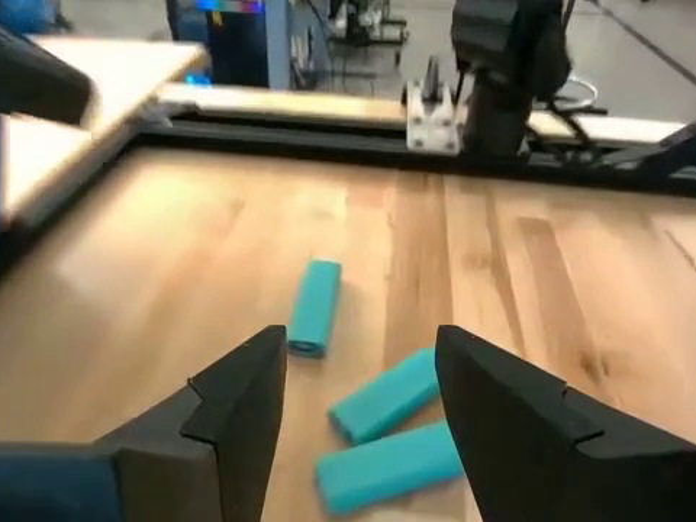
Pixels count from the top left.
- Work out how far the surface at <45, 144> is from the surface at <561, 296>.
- Estimated: 46.3 centimetres.
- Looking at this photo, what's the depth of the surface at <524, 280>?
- Looks like 34.3 centimetres.
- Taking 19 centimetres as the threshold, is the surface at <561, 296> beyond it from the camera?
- yes
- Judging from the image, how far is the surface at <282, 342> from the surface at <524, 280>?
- 28.4 centimetres
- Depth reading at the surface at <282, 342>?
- The surface at <282, 342> sits about 9.5 centimetres away.
